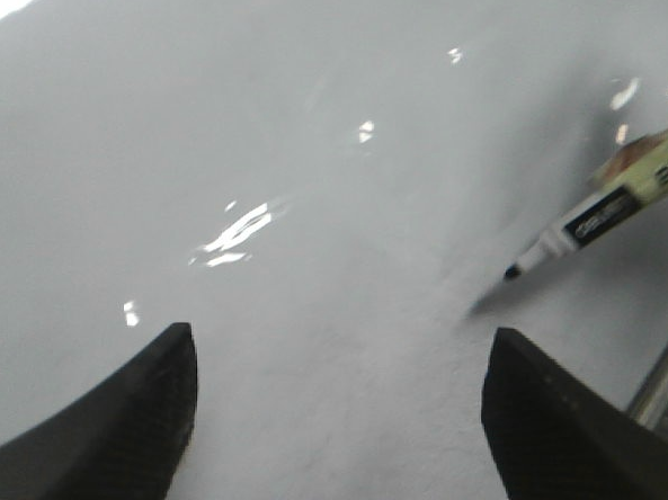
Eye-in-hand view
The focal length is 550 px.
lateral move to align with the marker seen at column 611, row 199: 10 cm to the right
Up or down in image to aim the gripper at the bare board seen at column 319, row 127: up
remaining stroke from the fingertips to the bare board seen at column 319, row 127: 13 cm
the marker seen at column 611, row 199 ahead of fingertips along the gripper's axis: 10 cm
